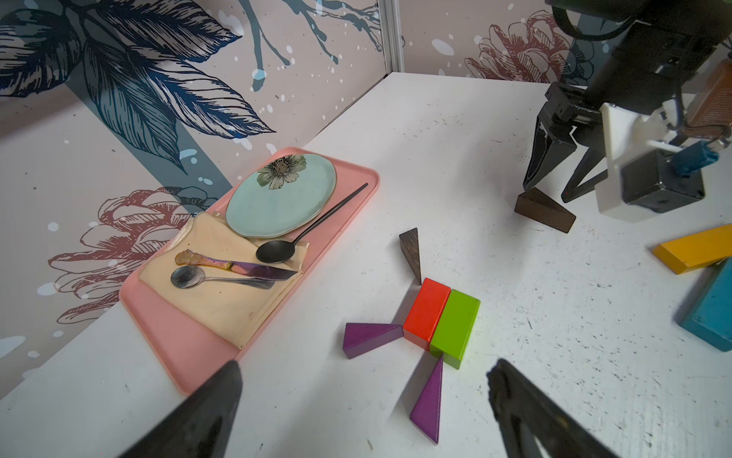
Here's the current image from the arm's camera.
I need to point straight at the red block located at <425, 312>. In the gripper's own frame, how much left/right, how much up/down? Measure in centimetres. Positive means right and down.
[6.2, 10.6]
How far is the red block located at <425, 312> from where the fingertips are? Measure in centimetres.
18.1
